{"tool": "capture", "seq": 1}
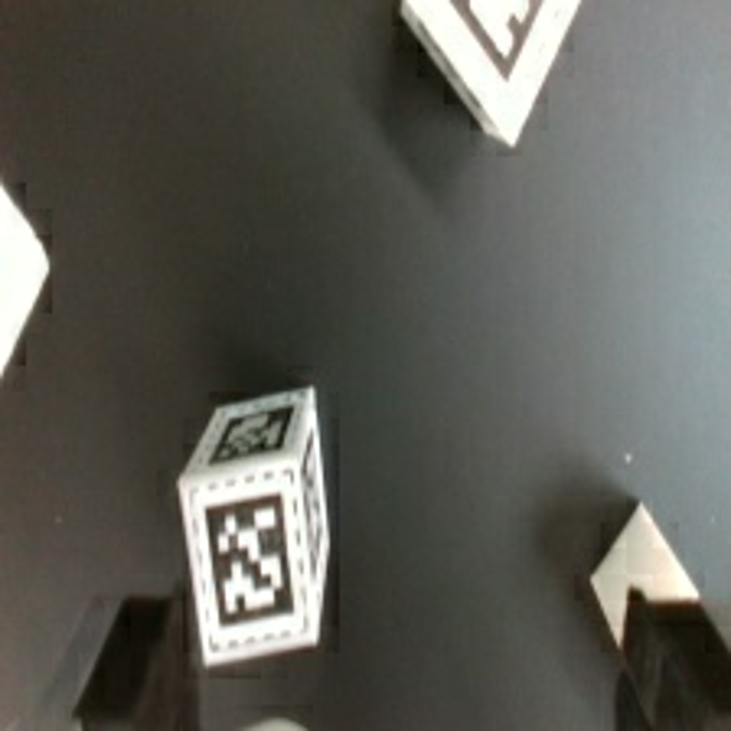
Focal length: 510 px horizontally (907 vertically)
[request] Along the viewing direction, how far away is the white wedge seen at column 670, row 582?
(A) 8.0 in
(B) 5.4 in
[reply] B
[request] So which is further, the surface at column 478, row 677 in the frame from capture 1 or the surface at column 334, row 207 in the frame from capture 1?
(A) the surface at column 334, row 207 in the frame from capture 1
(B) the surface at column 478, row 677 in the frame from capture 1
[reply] B
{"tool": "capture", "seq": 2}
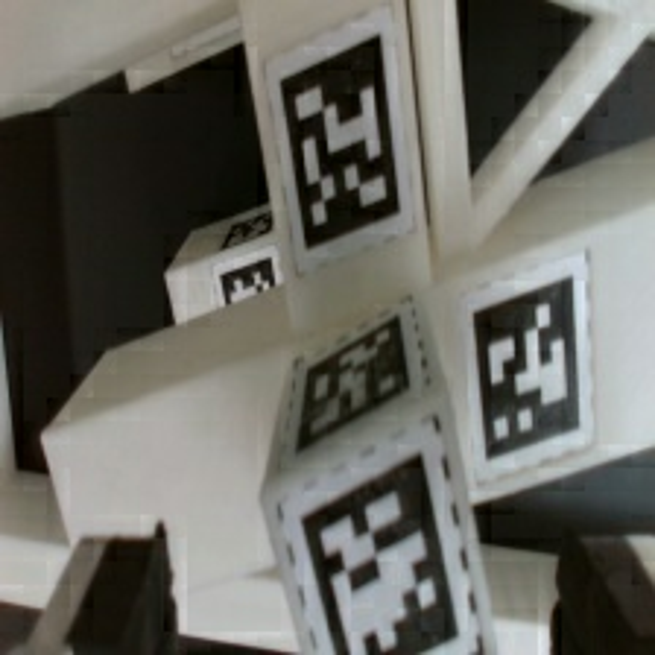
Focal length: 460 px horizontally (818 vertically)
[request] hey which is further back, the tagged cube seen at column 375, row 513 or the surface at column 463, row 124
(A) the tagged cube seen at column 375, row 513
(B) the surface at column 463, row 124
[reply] B
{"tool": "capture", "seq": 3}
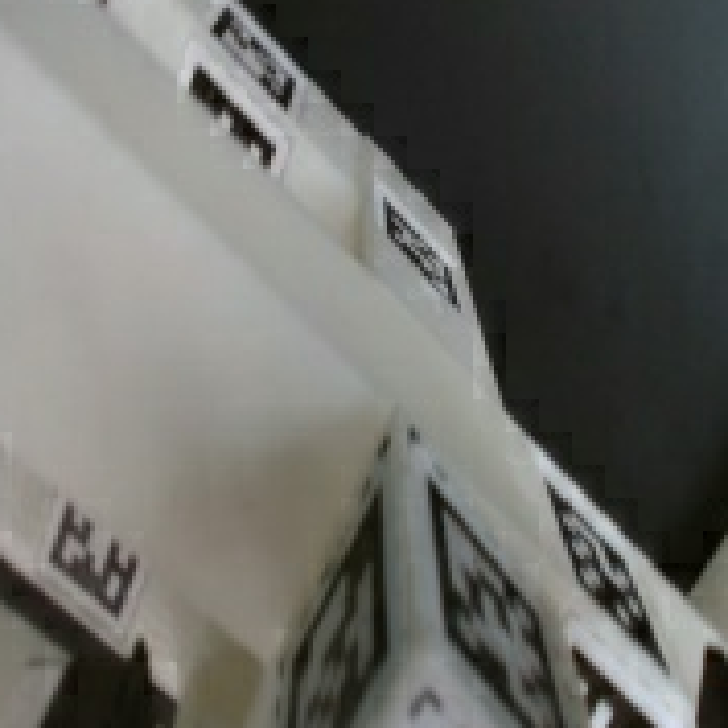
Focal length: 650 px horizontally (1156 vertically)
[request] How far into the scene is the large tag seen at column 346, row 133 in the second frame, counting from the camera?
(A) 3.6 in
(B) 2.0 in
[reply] A
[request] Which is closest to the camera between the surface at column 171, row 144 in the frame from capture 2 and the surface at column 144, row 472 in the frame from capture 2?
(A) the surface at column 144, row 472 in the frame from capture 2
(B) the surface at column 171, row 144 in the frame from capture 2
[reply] A
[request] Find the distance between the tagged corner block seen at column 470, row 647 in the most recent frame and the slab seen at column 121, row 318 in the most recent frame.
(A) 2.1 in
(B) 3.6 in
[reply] A
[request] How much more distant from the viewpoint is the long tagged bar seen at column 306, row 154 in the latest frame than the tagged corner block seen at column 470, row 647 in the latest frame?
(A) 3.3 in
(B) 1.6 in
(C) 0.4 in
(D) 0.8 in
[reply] A
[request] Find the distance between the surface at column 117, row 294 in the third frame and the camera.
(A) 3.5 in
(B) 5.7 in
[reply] A
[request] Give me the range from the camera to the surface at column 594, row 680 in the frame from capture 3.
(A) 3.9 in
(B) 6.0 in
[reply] A
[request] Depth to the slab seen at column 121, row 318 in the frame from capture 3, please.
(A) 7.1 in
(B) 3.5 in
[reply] B
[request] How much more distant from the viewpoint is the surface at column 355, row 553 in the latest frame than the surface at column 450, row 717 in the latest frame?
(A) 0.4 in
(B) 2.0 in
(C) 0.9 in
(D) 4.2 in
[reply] C
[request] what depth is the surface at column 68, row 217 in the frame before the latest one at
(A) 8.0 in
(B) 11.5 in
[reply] A
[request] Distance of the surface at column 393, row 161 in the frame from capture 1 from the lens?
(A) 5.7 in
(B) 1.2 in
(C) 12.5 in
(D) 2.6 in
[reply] A
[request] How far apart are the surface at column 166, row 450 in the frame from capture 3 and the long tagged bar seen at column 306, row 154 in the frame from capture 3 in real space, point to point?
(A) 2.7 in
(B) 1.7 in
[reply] A
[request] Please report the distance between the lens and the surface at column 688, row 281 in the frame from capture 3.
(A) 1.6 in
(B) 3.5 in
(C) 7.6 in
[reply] C
